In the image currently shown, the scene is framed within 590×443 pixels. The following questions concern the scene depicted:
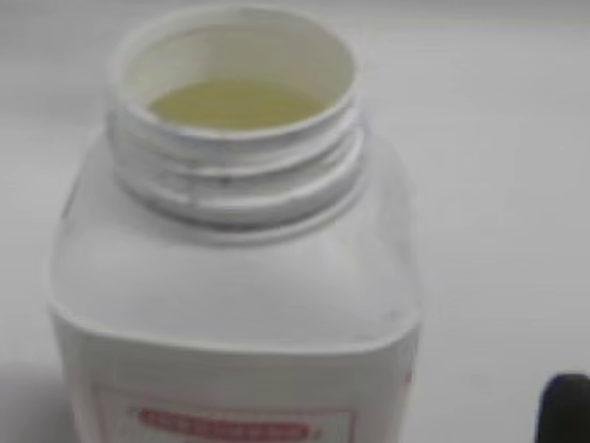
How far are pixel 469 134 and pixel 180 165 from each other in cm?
21.3

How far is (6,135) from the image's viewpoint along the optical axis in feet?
0.935

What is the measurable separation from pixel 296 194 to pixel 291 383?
2.6cm

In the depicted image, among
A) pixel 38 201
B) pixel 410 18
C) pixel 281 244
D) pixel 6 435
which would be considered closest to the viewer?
pixel 281 244

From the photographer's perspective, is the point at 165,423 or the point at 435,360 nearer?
the point at 165,423

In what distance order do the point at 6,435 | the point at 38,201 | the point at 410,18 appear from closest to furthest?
1. the point at 6,435
2. the point at 38,201
3. the point at 410,18

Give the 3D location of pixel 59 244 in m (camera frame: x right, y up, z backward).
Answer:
(-0.034, -0.003, -0.122)

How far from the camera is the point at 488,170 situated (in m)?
0.288

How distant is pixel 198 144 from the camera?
10.2cm

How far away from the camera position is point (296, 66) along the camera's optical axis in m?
0.118

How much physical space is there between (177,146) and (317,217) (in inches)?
0.84

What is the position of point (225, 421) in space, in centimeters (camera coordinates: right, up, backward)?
(-1.0, -2.8, -12.0)

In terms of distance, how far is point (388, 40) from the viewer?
13.72 inches

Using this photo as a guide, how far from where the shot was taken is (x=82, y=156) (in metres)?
0.279

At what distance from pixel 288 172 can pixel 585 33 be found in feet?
0.954

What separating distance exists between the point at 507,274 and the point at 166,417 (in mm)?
153

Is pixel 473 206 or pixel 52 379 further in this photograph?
pixel 473 206

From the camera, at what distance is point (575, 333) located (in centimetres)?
23.7

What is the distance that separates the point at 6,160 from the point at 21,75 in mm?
52

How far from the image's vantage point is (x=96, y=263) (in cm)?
11.4

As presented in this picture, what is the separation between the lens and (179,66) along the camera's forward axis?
0.382ft

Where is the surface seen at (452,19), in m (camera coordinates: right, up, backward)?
(0.066, 0.085, -0.364)

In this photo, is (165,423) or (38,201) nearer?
(165,423)
